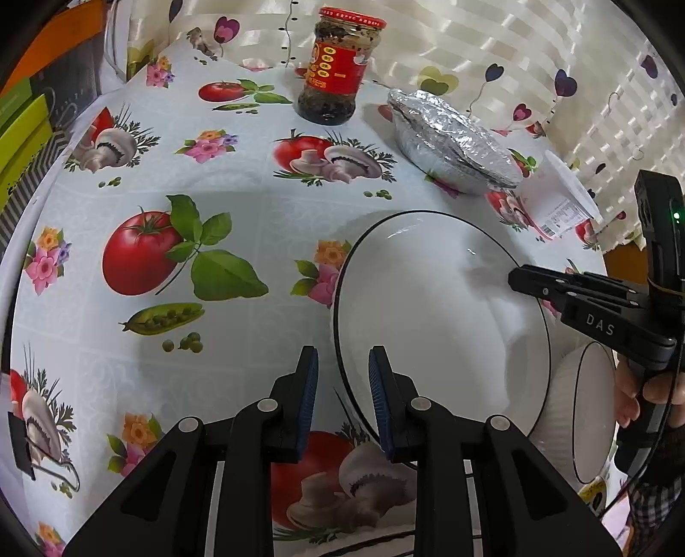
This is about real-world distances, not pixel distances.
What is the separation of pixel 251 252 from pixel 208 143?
0.441ft

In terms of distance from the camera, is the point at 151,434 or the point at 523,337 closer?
the point at 151,434

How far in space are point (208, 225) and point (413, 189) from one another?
0.597 feet

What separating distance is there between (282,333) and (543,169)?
363mm

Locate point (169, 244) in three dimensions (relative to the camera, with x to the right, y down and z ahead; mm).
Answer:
(-116, -29, 149)

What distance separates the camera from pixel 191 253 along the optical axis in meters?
0.151

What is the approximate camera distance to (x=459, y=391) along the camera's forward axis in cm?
14.6

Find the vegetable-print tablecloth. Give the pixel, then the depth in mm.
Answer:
(214,180), 179 mm

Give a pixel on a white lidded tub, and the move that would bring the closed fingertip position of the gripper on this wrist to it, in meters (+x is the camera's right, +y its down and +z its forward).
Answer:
(557, 202), offset (0.274, -0.143, 0.105)

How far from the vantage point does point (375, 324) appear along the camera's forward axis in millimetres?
144

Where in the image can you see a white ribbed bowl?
(587,407)

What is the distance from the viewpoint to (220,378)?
126 millimetres

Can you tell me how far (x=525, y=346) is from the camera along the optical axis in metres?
0.160

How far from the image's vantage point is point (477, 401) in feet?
0.475

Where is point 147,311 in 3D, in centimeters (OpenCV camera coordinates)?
(-11.7, 1.5, 12.8)

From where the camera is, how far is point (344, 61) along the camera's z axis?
180mm

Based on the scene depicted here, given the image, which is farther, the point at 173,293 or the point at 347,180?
the point at 347,180

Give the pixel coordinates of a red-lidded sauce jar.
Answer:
[338, 69]

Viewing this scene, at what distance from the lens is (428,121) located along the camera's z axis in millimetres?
193

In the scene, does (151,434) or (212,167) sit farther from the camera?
(212,167)

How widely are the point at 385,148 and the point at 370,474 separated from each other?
0.289 metres
